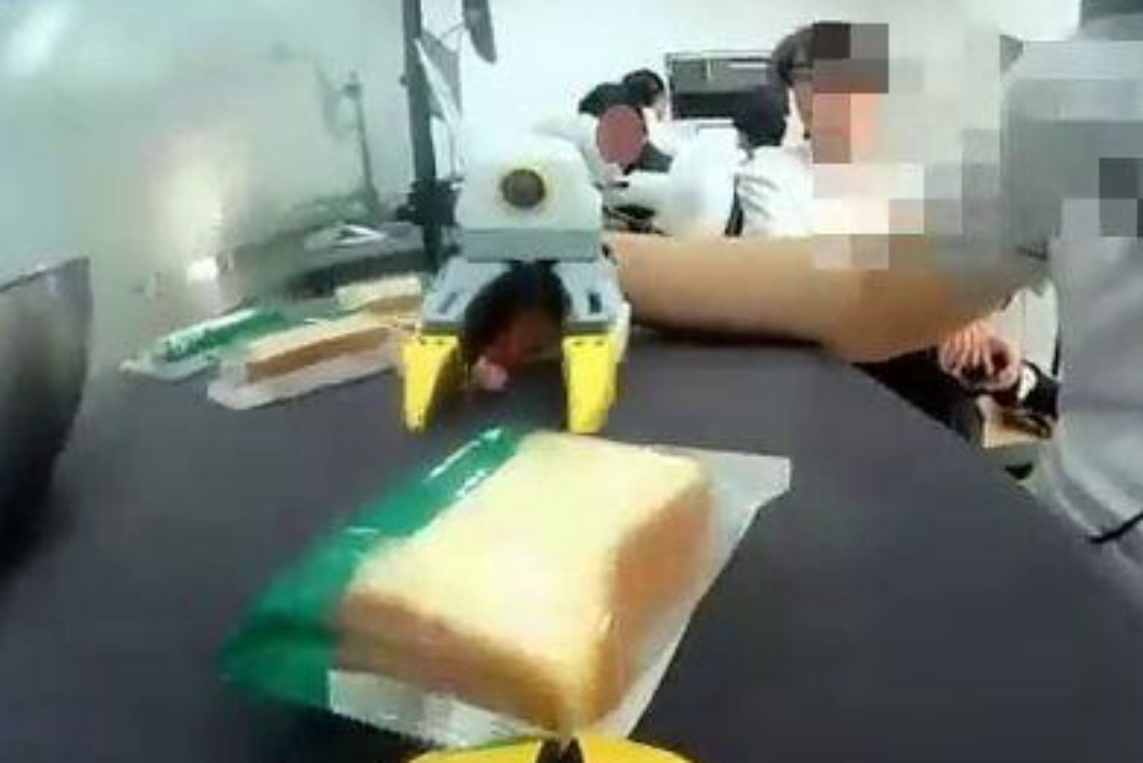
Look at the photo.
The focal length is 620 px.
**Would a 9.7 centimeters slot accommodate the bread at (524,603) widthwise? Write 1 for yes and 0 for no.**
1

